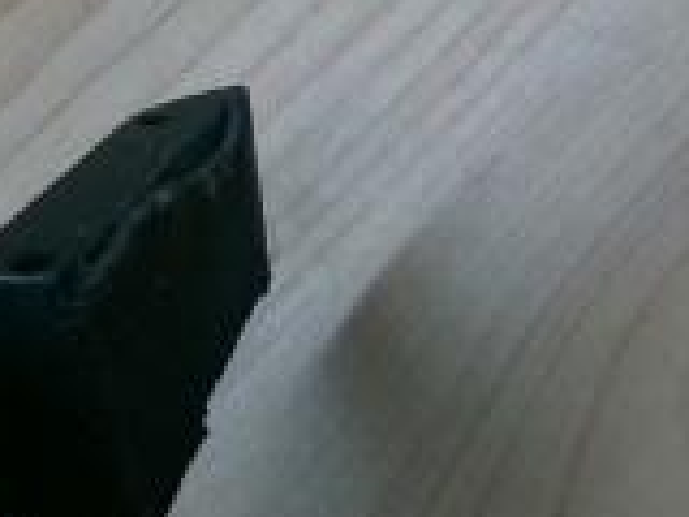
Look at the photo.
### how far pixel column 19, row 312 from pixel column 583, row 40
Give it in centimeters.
7.4

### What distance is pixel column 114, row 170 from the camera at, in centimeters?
8.5

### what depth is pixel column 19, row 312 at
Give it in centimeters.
7.1

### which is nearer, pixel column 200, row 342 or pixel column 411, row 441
pixel column 200, row 342

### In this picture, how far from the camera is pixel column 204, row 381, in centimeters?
8.9

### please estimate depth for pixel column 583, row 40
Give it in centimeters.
11.4

